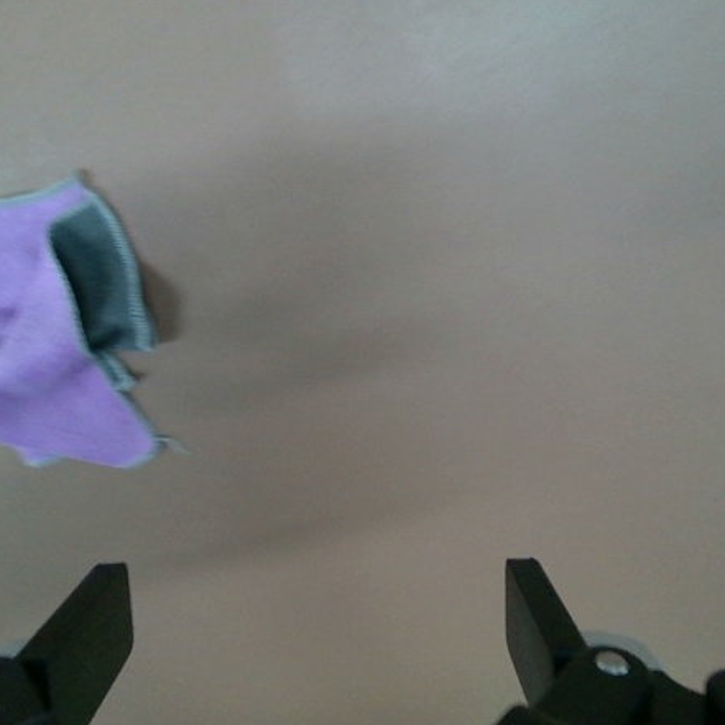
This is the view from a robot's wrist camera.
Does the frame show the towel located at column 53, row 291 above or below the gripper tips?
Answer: above
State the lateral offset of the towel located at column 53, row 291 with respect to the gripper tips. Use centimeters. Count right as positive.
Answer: -18.0
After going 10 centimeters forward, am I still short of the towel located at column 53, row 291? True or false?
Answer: true
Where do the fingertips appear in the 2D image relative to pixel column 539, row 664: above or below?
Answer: above
